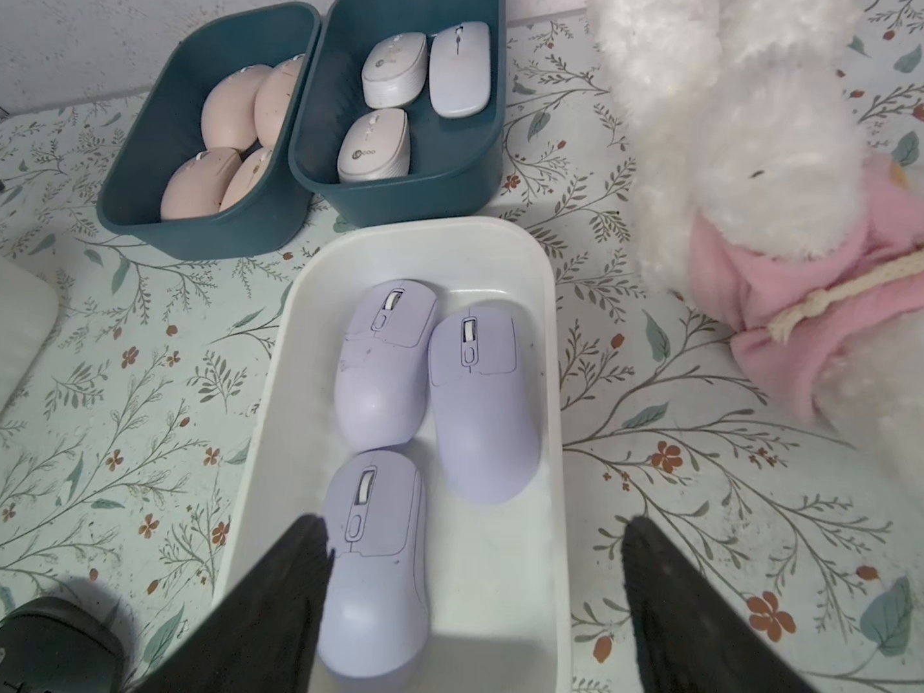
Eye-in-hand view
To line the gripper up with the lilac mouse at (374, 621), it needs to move 0.049 m to the left.
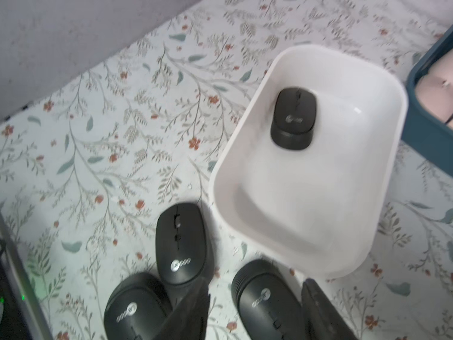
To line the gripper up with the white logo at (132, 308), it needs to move 0.124 m to the left.
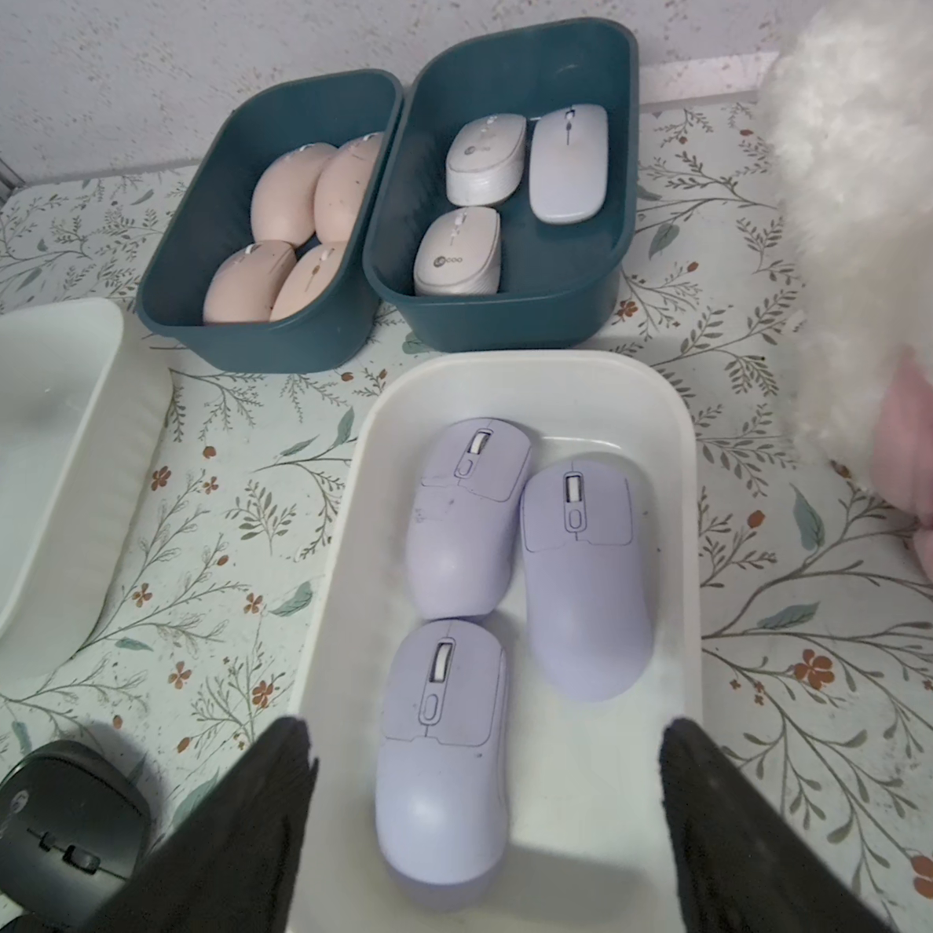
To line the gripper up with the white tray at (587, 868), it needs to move 0.044 m to the right.
